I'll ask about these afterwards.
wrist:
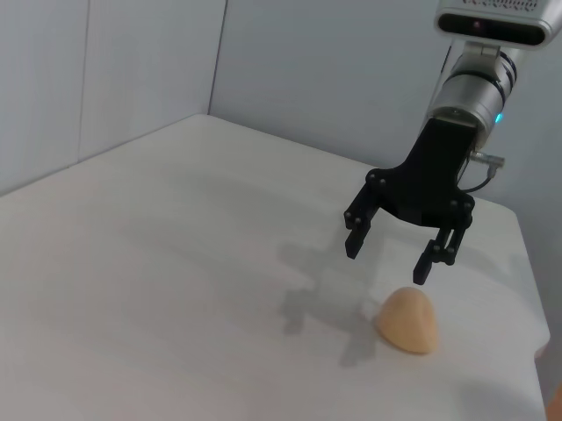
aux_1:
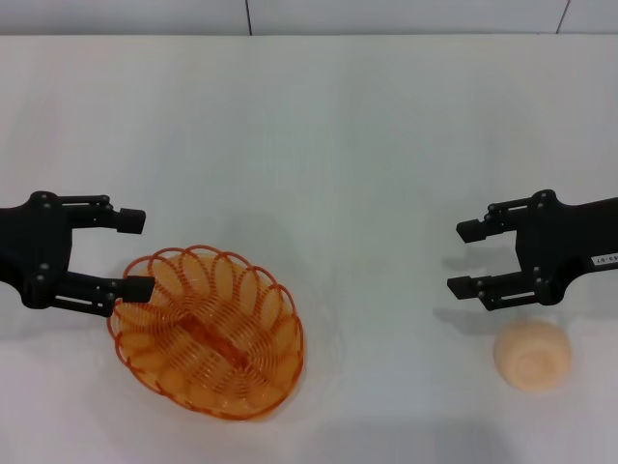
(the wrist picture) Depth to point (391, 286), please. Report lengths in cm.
58.2 cm
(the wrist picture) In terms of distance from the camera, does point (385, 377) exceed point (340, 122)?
no
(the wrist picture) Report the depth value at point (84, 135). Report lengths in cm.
66.6 cm
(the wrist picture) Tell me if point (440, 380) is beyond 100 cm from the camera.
no
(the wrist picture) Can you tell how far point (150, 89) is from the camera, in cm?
77.7 cm
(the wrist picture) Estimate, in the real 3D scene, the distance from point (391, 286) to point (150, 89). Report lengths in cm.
44.6 cm
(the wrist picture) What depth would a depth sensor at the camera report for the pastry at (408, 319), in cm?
48.3 cm
